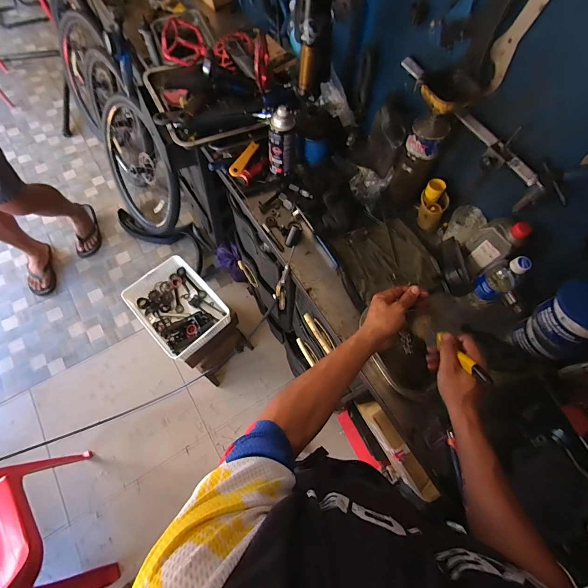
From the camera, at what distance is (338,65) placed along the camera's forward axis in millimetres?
861

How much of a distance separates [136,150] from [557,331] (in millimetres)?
2049

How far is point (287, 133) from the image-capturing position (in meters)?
0.756

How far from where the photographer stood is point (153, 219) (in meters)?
1.775

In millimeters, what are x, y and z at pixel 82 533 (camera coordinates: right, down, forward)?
(-826, 935, 1241)

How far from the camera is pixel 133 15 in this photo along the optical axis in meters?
1.173

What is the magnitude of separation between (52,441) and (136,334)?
543mm

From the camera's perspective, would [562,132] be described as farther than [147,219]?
No

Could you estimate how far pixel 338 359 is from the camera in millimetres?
494

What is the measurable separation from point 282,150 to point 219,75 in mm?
248

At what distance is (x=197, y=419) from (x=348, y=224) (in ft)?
3.624

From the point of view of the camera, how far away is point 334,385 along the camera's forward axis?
483 millimetres

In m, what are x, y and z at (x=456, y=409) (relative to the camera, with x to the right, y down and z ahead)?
(0.254, 0.179, 0.493)

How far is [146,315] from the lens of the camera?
1.169 metres

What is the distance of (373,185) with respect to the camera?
2.744ft

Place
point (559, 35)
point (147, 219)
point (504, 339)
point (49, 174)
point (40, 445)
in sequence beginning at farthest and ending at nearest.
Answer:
point (49, 174), point (147, 219), point (40, 445), point (504, 339), point (559, 35)

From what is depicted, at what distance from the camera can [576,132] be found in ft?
1.644

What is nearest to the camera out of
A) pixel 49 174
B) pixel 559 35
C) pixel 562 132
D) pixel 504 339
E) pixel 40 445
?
pixel 559 35

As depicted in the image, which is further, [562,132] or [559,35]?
[562,132]

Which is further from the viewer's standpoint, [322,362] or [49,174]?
[49,174]

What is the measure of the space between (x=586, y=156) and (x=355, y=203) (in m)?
0.439

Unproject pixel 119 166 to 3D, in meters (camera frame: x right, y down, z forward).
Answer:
(-0.983, -0.720, 1.809)

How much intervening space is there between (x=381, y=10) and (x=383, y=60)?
8.8cm
